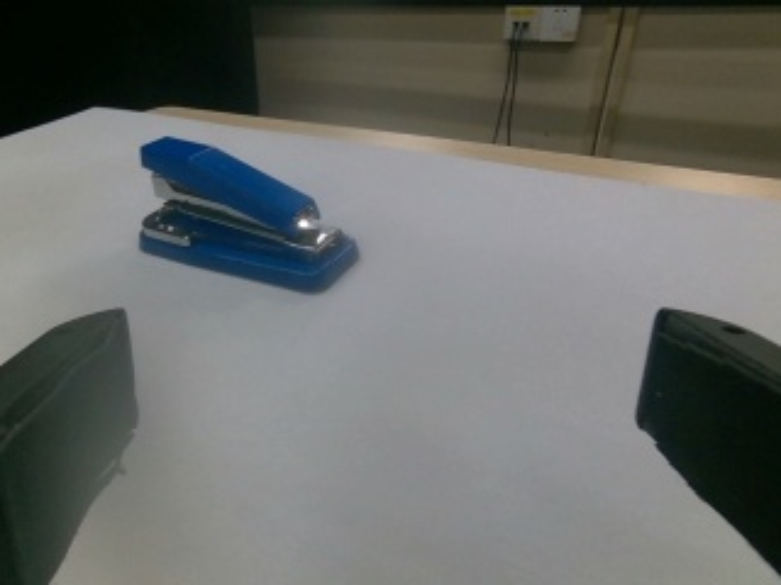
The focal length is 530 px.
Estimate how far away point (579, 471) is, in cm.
17.5
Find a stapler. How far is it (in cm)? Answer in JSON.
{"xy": [235, 225], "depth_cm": 29.7}
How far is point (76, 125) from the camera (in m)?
0.57
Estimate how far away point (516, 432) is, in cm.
19.0
